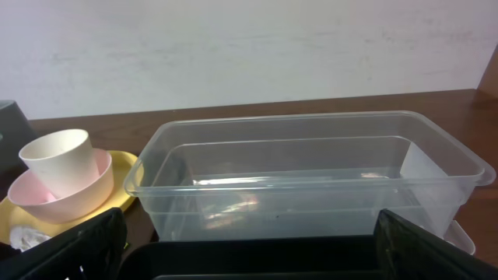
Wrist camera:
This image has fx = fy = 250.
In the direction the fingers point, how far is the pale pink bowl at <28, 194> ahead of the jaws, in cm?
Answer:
About 18.3 centimeters.
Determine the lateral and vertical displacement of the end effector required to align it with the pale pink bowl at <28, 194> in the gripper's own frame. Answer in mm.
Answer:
In gripper coordinates, pointing the fingers straight at the pale pink bowl at <28, 194> calls for a shift of 276 millimeters to the left and 124 millimeters down.
